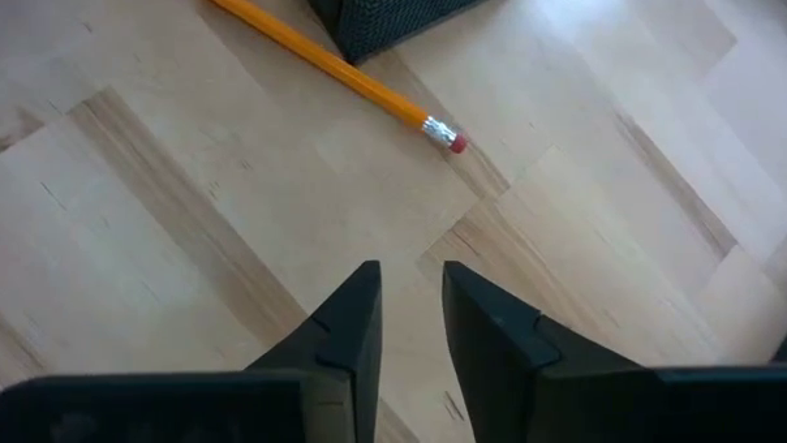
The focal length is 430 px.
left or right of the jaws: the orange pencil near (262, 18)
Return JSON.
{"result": "left"}
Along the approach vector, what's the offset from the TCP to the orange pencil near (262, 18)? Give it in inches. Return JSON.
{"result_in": 3.6}
